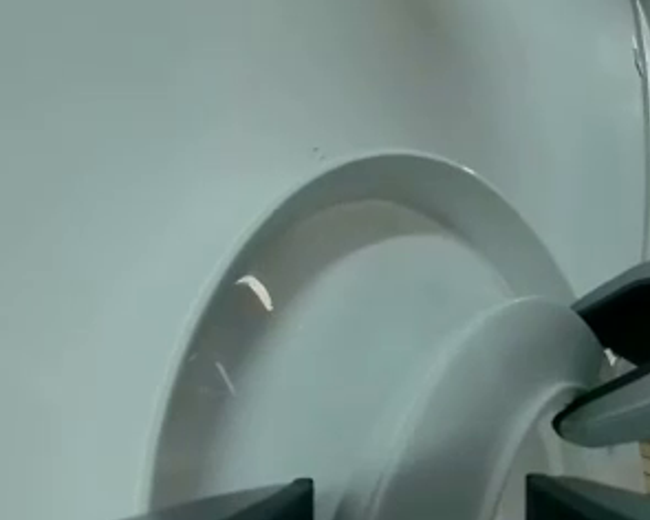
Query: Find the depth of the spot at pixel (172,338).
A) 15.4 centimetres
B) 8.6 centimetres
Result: A
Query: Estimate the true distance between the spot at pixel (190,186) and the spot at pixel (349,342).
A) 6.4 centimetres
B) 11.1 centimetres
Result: B
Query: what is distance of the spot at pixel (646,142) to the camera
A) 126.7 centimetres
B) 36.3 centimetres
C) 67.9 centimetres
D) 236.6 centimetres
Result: A
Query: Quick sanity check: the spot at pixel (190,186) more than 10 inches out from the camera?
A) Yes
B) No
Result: B
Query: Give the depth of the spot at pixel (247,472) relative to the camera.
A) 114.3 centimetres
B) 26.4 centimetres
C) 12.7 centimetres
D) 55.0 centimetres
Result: C
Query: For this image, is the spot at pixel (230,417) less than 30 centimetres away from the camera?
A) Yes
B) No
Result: A
